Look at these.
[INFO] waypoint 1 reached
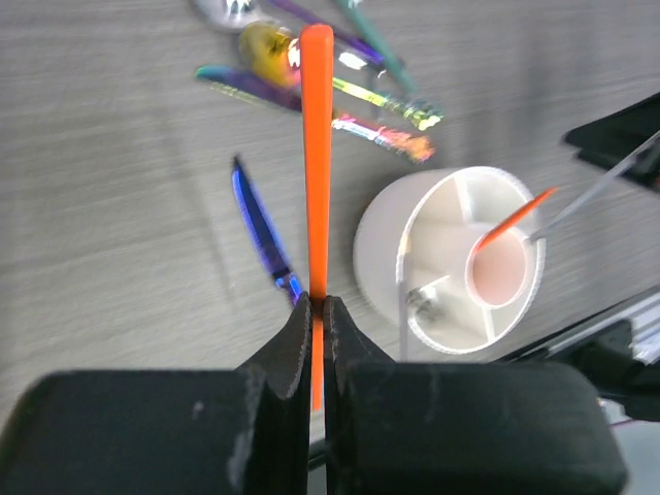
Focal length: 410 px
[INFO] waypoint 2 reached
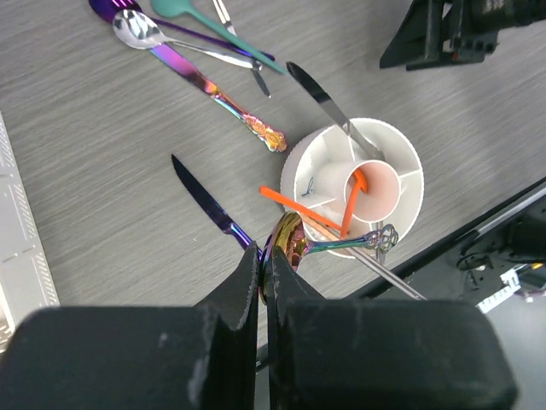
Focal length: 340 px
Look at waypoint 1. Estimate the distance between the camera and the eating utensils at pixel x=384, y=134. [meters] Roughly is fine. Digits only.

0.38

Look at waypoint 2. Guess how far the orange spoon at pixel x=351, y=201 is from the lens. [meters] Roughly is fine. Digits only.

0.34

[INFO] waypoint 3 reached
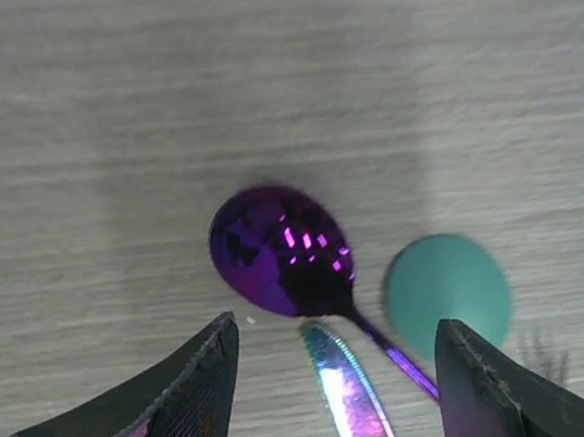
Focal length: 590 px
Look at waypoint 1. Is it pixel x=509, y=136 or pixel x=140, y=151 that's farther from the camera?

pixel x=509, y=136

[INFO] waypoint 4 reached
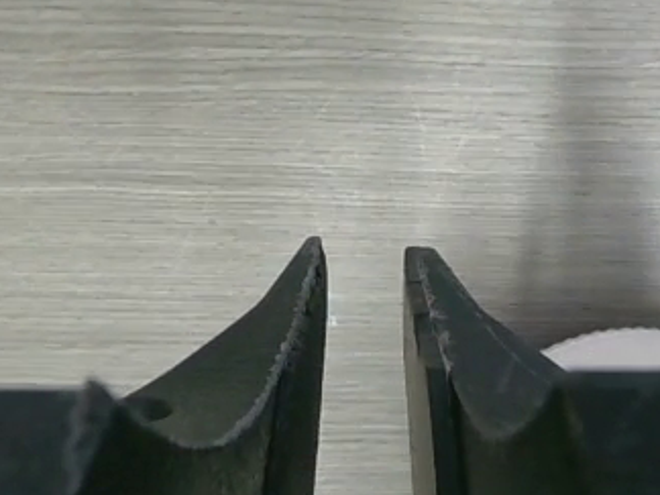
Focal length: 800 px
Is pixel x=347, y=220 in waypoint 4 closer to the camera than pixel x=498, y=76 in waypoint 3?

no

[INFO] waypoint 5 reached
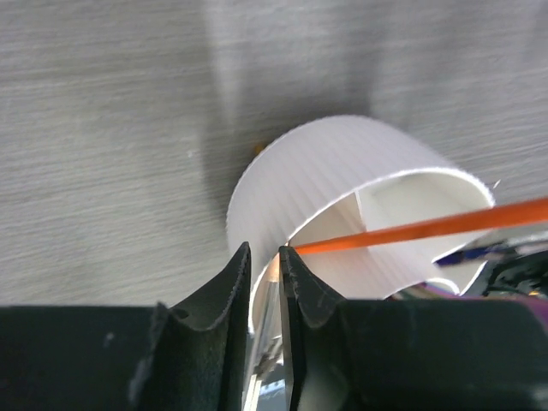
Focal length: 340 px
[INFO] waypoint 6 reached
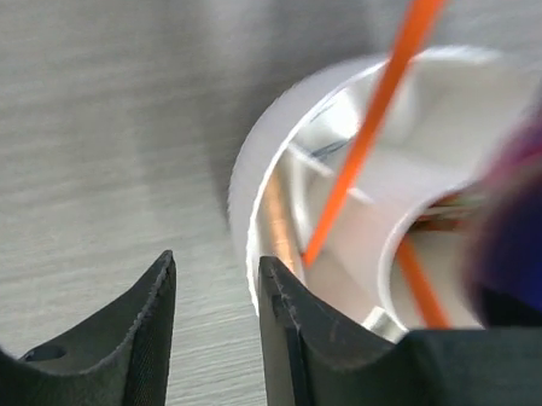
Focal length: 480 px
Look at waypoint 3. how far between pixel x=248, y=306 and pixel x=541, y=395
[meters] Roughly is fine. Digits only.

0.13

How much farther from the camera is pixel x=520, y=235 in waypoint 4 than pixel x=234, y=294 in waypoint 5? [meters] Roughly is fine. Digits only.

0.21

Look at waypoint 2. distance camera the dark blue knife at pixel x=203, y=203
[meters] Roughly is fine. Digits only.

0.41

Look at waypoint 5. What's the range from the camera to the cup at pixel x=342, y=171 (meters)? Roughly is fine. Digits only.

0.15

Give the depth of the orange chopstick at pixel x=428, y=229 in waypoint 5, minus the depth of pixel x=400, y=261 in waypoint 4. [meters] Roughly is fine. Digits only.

-0.19

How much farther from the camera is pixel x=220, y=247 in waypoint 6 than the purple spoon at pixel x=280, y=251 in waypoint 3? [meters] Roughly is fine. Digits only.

0.09

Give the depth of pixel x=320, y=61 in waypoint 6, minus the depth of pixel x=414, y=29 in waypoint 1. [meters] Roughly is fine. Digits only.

-0.12

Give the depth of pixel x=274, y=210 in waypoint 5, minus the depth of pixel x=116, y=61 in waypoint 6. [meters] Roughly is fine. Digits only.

-0.08

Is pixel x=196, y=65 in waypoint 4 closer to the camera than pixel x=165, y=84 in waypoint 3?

no

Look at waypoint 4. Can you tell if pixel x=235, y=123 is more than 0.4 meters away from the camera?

no

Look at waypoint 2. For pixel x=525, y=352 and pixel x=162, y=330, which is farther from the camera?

pixel x=525, y=352

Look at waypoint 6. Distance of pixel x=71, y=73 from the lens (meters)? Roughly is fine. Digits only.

0.24

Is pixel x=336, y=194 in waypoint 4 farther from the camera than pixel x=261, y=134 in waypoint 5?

yes

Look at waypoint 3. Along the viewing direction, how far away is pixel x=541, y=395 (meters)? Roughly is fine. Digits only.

0.09

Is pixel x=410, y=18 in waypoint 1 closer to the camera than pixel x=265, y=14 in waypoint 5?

no

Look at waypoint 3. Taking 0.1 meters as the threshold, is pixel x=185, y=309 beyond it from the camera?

yes

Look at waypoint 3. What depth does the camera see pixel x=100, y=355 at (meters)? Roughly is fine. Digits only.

0.20

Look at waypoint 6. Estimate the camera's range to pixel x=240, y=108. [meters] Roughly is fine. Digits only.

0.26

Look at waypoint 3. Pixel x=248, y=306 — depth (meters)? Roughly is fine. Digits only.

0.20

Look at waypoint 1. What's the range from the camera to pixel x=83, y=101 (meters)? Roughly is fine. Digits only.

0.28

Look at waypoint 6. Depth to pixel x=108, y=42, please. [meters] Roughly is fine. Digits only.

0.24

